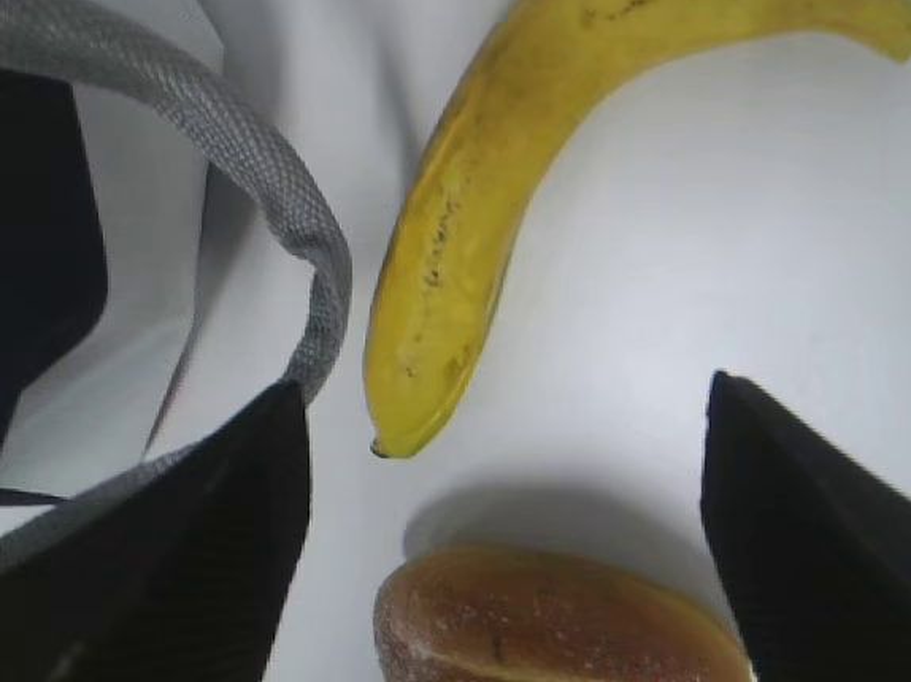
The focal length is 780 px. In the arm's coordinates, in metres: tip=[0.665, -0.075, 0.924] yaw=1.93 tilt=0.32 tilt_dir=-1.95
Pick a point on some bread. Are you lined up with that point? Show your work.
Bread: pixel (557, 619)
Where the gripper would land: (594, 269)
Gap right in the picture: about -0.004 m
Gap up in the picture: about -0.094 m
Picture right, in the arm's axes = (cos(yaw), sin(yaw)) = (cos(1.93), sin(1.93)) = (-0.352, 0.936)
Picture up, in the arm's axes = (-sin(yaw), cos(yaw)) = (-0.936, -0.352)
Move = gap right * picture right + gap up * picture up = -0.004 * (-0.352, 0.936) + (-0.094) * (-0.936, -0.352) = (0.089, 0.029) m
Goal = tip + move = (0.665, -0.075) + (0.089, 0.029) = (0.754, -0.046) m
Length of the move = sqrt(0.089^2 + 0.029^2) = 0.094 m
Lined up (within 0.02 m)? 0.094 >= 0.02, so no
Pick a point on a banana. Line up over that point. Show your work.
Banana: pixel (524, 160)
Where the gripper would land: (594, 269)
Gap right in the picture: about -0.016 m
Gap up in the picture: about 0.036 m
Picture right, in the arm's axes = (cos(yaw), sin(yaw)) = (cos(1.93), sin(1.93)) = (-0.352, 0.936)
Picture up, in the arm's axes = (-sin(yaw), cos(yaw)) = (-0.936, -0.352)
Move = gap right * picture right + gap up * picture up = -0.016 * (-0.352, 0.936) + 0.036 * (-0.936, -0.352) = (-0.028, -0.028) m
Goal = tip + move = (0.665, -0.075) + (-0.028, -0.028) = (0.637, -0.103) m
Length of the move = sqrt((-0.028)^2 + (-0.028)^2) = 0.040 m
Lined up before moving (within 0.02 m)? 0.040 >= 0.02, so no
